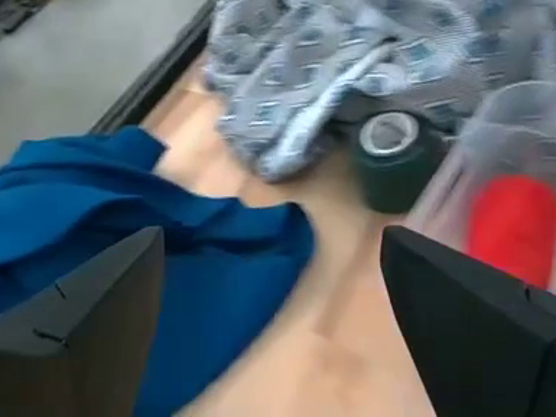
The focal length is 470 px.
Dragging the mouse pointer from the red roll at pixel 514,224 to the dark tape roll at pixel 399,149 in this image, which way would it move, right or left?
left
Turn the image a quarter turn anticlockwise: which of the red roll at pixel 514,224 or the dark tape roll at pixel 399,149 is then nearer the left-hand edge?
the dark tape roll
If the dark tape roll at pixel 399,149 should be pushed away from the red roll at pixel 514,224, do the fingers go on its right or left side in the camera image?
right
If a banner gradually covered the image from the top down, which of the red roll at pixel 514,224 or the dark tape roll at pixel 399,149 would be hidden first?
the dark tape roll
